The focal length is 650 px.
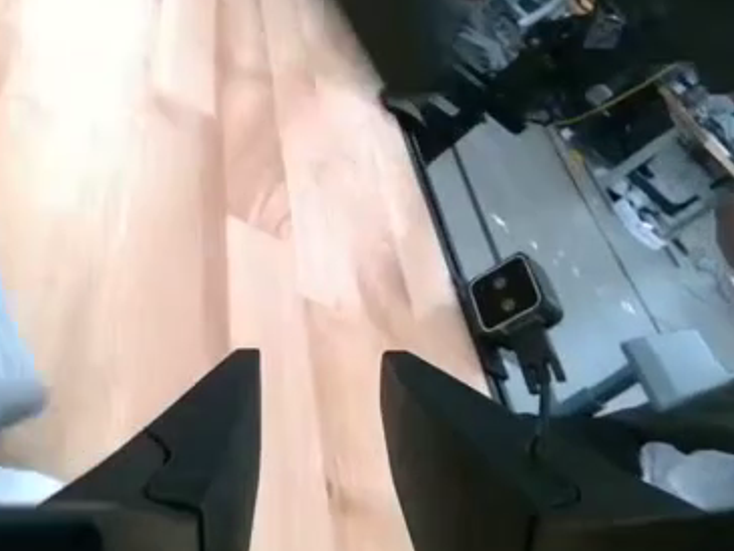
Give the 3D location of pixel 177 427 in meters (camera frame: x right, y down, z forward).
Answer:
(-0.022, 0.018, 0.074)

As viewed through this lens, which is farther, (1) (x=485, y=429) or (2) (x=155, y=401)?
(2) (x=155, y=401)

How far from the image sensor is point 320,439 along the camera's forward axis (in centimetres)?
28.0

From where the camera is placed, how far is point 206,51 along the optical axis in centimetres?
41.1

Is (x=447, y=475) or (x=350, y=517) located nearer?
(x=447, y=475)

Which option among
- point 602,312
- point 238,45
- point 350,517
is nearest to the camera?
point 350,517

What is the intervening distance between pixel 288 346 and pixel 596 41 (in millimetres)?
637

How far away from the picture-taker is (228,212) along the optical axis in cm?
32.7

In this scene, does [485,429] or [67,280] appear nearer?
[485,429]

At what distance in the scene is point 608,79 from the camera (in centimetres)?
78.6

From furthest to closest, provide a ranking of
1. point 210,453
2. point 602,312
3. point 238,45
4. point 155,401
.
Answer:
point 602,312, point 238,45, point 155,401, point 210,453

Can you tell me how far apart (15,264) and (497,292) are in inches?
11.93

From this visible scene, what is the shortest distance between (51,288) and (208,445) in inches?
7.08

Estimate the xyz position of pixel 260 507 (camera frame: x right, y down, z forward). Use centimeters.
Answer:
(-3.9, 8.5, 23.5)

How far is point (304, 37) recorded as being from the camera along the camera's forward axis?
0.553 meters

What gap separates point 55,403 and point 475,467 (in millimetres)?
170

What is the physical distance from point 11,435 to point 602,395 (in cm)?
104.2

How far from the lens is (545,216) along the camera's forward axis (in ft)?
11.707

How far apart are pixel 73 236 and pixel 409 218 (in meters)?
0.282

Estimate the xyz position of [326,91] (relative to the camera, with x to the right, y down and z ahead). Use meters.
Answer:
(-0.033, -0.146, 0.516)

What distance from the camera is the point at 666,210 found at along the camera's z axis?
5178 mm

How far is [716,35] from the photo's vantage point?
0.112 m

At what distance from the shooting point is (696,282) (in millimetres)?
4981
